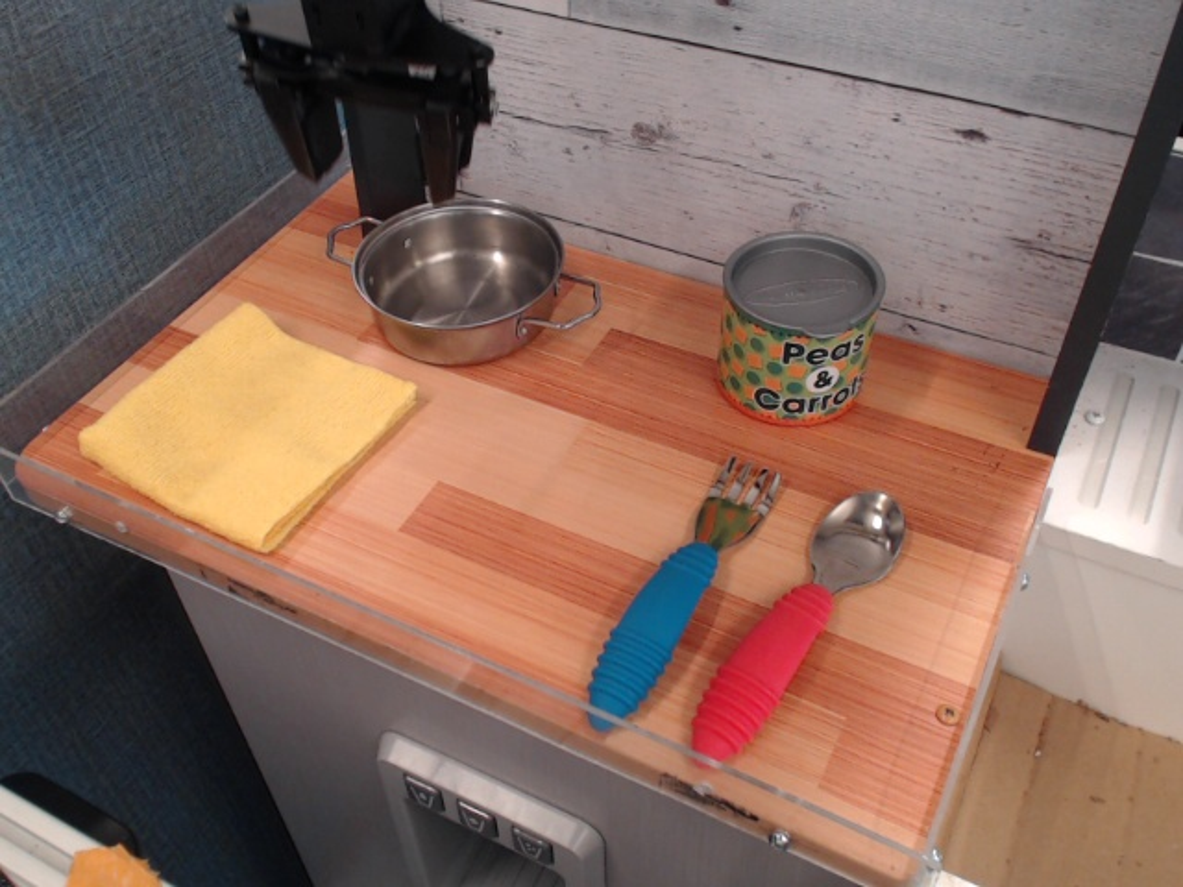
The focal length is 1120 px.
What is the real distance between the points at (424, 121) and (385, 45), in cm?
2.9
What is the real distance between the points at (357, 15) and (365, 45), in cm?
1.2
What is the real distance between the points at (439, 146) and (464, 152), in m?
0.032
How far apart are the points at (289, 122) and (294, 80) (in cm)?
1.7
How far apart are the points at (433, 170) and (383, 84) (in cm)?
3.7
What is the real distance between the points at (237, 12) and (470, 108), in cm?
9.5
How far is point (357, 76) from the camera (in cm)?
42.7
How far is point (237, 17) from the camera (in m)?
0.420
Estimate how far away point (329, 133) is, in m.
0.465
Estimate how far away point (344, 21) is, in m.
0.394
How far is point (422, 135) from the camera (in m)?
0.424
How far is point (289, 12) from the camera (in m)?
0.421
